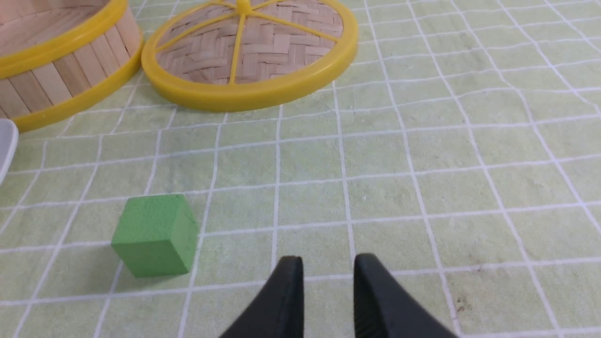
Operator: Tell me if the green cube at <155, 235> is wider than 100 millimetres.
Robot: no
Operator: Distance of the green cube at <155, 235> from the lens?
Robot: around 23.7 centimetres
